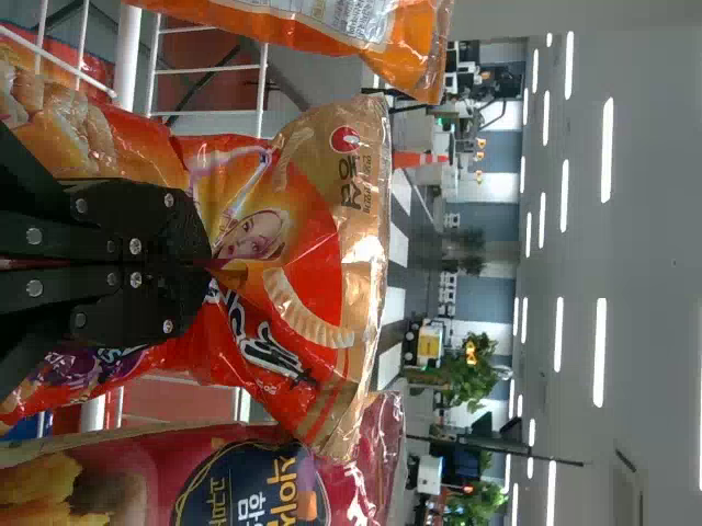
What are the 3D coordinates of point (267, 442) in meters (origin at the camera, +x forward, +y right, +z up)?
(0.201, -0.041, -0.085)

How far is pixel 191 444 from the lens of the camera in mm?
194

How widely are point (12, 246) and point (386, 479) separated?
0.20 metres

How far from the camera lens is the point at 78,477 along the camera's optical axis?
172 mm

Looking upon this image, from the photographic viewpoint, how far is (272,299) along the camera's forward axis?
127mm

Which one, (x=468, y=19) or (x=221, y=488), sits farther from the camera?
(x=468, y=19)

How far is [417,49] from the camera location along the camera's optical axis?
224 millimetres

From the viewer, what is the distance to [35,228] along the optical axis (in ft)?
0.31

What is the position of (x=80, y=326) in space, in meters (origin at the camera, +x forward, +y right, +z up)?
(0.110, -0.070, -0.017)

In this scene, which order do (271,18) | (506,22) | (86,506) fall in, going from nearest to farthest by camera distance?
(86,506)
(271,18)
(506,22)

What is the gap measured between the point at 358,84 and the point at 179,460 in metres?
1.45

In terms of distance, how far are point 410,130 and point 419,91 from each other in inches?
209.06

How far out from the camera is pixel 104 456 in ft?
0.60

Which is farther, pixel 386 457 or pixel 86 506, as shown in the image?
pixel 386 457

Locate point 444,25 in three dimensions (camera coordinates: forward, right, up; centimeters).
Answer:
(22.7, 4.7, 12.5)

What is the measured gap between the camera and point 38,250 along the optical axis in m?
0.10

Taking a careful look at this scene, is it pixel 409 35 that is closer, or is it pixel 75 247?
pixel 75 247

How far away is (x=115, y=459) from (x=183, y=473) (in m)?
0.03

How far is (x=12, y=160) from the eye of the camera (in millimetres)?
92

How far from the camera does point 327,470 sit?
8.06 inches

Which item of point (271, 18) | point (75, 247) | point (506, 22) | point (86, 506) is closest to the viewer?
point (75, 247)

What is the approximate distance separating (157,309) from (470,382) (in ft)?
24.17

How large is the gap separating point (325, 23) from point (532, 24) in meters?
1.90
